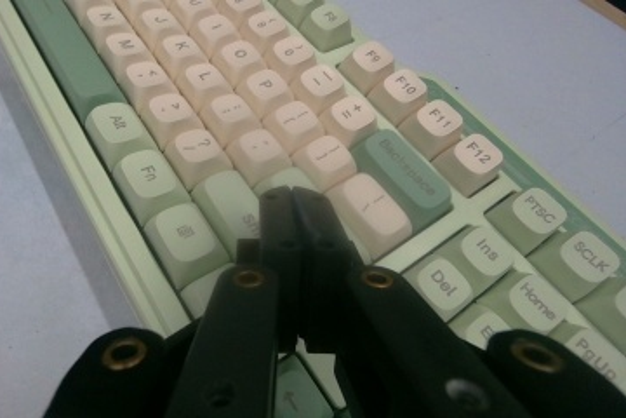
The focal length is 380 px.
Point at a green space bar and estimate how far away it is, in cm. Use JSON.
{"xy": [91, 89], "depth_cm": 13.2}
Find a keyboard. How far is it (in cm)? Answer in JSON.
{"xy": [207, 100], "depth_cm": 13.8}
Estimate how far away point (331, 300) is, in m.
0.078
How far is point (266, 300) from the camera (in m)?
0.067
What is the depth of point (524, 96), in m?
0.226
